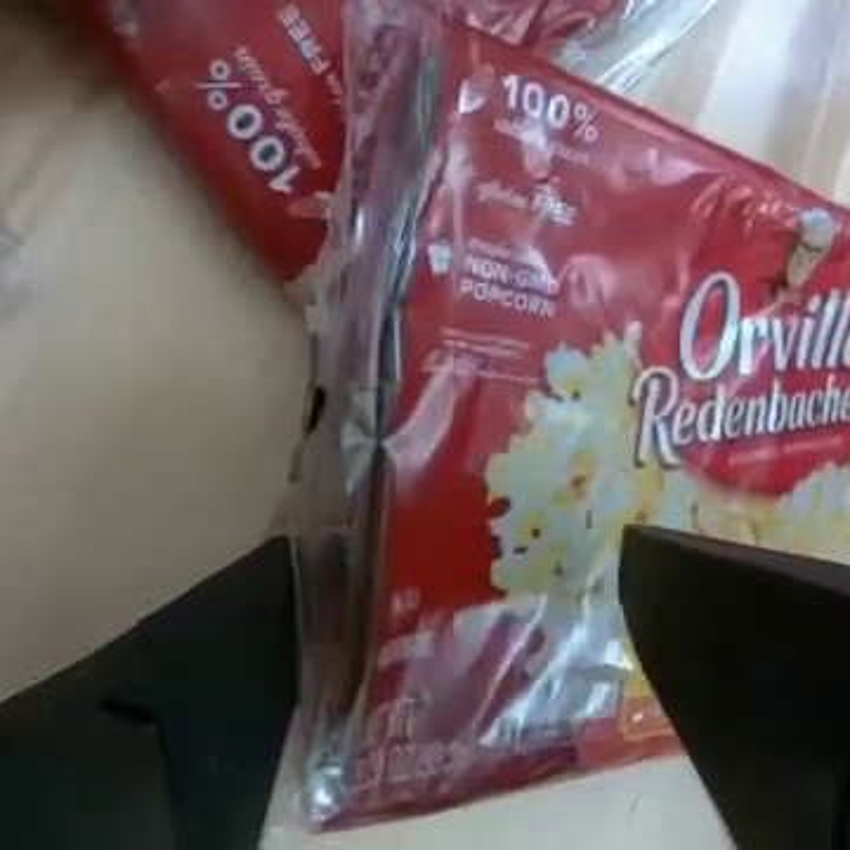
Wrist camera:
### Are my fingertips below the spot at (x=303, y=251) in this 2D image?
Yes.

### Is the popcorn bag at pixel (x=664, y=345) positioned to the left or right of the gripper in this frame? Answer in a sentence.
Measured against the claw, the popcorn bag at pixel (x=664, y=345) lies right.

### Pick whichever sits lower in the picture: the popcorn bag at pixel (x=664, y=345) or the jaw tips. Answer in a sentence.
The jaw tips are lower in the picture.

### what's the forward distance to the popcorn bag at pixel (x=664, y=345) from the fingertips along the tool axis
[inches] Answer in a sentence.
The along-axis distance from the fingertips to the popcorn bag at pixel (x=664, y=345) works out to 0.7 inches.

